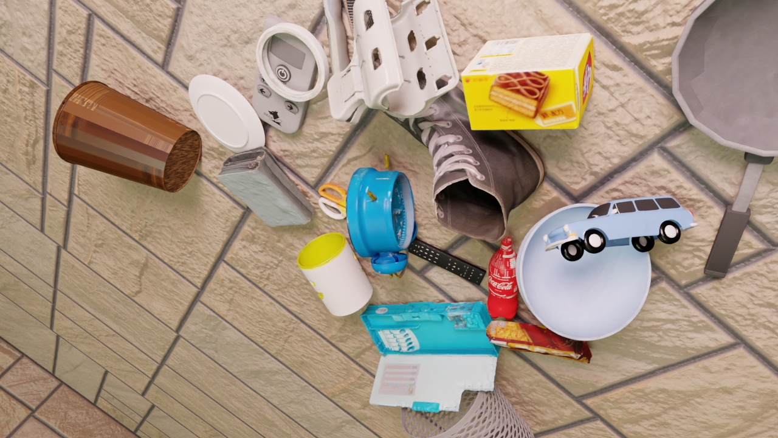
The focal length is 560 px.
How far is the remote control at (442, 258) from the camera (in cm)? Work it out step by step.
Edges: (410, 243), (483, 278)
True size across the line of sight: about 11.6 cm
Size in pixels = sqrt((483 - 410)^2 + (278 - 243)^2) = 81 px
Distance = focal length * true size / size in pixels = 560 * 11.6 / 81 = 80.2 cm
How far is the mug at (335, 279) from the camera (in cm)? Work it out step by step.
Edges: (314, 239), (357, 311)
True size across the line of sight: about 13.1 cm
Size in pixels = sqrt((357 - 314)^2 + (311 - 239)^2) = 84 px
Distance = focal length * true size / size in pixels = 560 * 13.1 / 84 = 87.3 cm
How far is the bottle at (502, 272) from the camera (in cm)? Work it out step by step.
Edges: (505, 236), (503, 318)
True size across the line of sight: about 10.9 cm
Size in pixels = sqrt((505 - 503)^2 + (318 - 236)^2) = 82 px
Distance = focal length * true size / size in pixels = 560 * 10.9 / 82 = 74.4 cm
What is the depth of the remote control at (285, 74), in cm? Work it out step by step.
Edges: (288, 22), (288, 133)
True size across the line of sight: about 14.1 cm
Size in pixels = 133 - 22 = 111 px
Distance = focal length * true size / size in pixels = 560 * 14.1 / 111 = 71.1 cm
